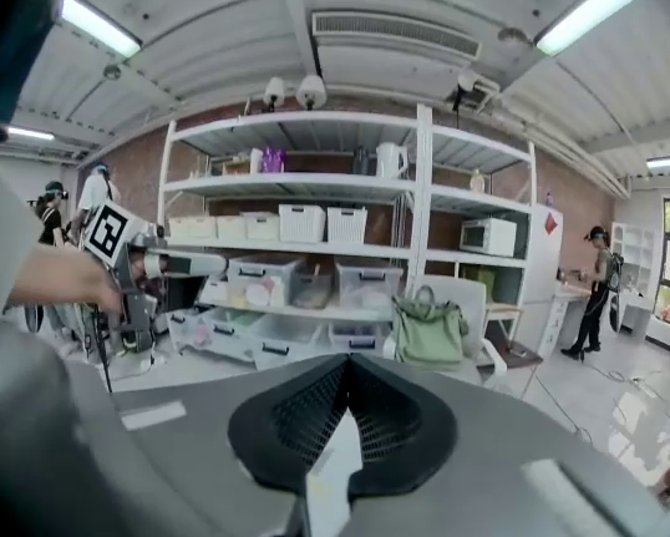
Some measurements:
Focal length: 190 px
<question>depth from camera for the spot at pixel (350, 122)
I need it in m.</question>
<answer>approximately 1.07 m</answer>
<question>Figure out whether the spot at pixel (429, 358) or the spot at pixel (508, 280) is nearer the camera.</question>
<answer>the spot at pixel (429, 358)</answer>
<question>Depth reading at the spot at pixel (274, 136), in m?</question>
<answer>approximately 1.30 m</answer>
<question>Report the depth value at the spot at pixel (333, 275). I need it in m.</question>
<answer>approximately 1.27 m</answer>
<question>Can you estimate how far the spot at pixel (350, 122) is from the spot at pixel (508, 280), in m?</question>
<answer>approximately 1.78 m</answer>
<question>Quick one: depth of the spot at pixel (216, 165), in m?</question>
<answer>approximately 1.70 m</answer>
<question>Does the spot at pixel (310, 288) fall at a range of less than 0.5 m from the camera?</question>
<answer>no</answer>
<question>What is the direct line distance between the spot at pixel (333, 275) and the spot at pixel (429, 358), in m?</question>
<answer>approximately 0.77 m</answer>
